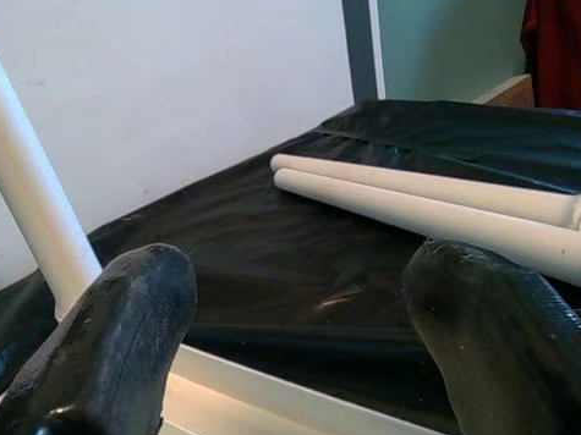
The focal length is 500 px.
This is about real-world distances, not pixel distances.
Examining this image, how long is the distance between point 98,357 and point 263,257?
0.449m

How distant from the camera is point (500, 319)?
7.1cm

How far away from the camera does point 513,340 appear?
0.222 feet

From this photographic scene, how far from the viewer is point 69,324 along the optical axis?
0.212 ft

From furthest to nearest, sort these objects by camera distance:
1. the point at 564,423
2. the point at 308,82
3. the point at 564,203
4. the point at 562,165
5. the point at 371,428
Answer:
the point at 308,82 > the point at 562,165 > the point at 564,203 > the point at 371,428 > the point at 564,423

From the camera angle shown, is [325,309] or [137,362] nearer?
[137,362]

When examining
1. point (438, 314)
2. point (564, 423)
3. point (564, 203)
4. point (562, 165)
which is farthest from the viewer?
point (562, 165)

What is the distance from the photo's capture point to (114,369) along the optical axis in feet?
0.197

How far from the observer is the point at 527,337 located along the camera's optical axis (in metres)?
0.066

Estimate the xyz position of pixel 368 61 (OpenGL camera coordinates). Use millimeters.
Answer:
(150, 299, -975)

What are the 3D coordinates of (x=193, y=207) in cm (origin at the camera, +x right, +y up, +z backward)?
(-13.4, 1.4, -67.7)

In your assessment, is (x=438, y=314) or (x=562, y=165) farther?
(x=562, y=165)

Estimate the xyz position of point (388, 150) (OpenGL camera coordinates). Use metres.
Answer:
(0.138, 0.093, -0.711)

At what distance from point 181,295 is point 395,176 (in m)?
0.444

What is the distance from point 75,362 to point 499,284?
0.061 m

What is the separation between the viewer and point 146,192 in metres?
0.643

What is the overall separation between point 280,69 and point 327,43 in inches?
5.11

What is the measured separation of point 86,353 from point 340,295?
370mm

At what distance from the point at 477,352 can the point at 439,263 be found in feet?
0.063

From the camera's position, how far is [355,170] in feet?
1.817

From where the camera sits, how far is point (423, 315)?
0.311 ft

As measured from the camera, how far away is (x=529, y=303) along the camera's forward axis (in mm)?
69

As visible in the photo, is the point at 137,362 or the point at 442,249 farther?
the point at 442,249
